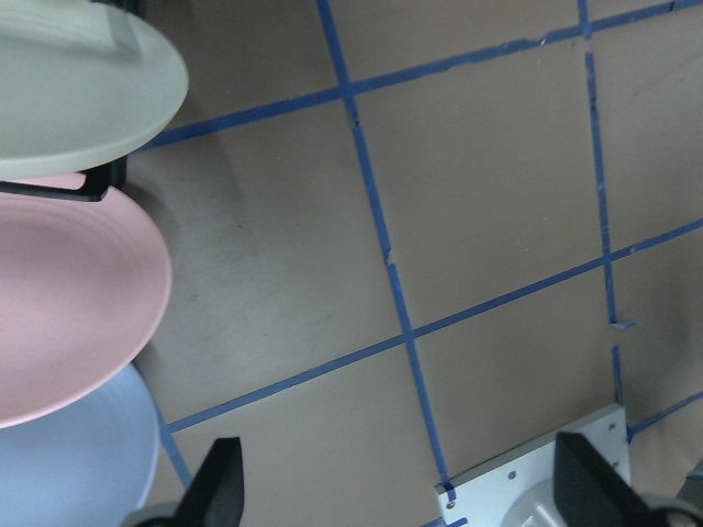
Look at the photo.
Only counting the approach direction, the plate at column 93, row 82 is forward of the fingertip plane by 14.8 cm.
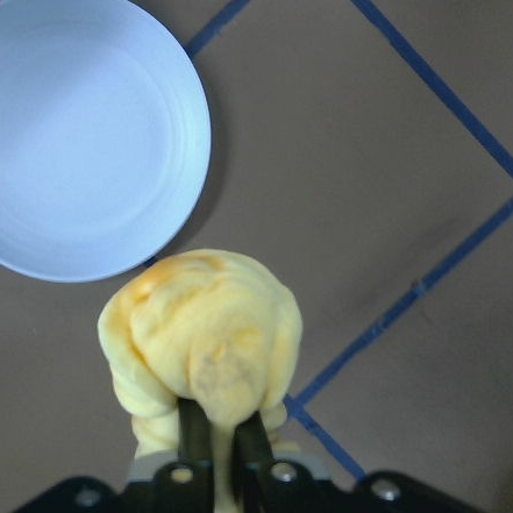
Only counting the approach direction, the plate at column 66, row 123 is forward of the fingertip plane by 24.8 cm.
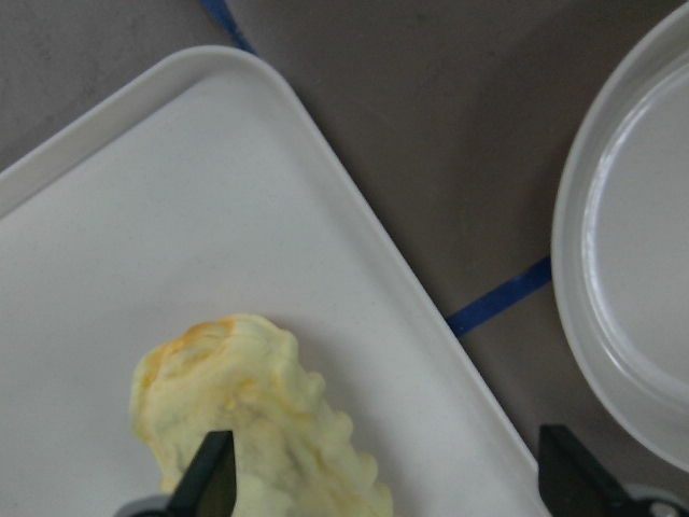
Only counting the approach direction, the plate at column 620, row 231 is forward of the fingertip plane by 5.0 cm.
